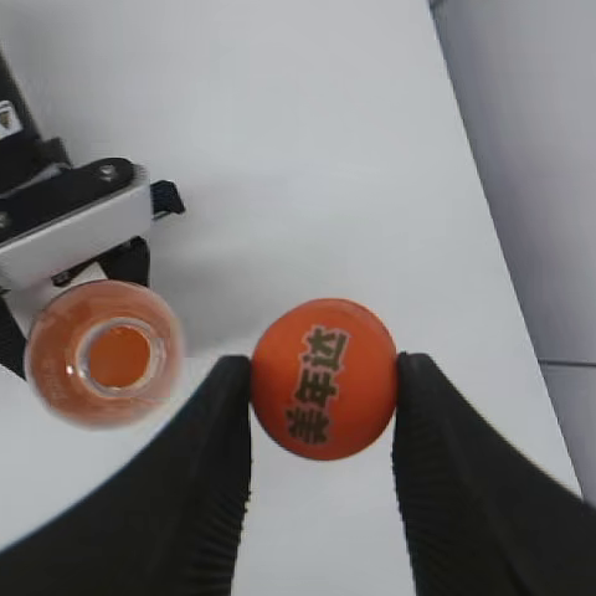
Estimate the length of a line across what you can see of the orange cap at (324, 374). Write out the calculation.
Physical size ≈ 3.1 cm
Edges: (324, 298), (324, 461)
Size in the image = 461 - 298 = 163 px
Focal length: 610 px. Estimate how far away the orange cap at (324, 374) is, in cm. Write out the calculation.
Distance from the camera = focal length · physical size / size in the image = 610 · 3.1 / 163 = 11.6 cm
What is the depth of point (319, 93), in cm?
49.5
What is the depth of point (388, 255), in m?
0.505
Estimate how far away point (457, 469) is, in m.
0.078
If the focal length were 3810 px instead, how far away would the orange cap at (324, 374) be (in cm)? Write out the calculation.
Distance from the camera = focal length · physical size / size in the image = 3810 · 3.1 / 163 = 72.5 cm
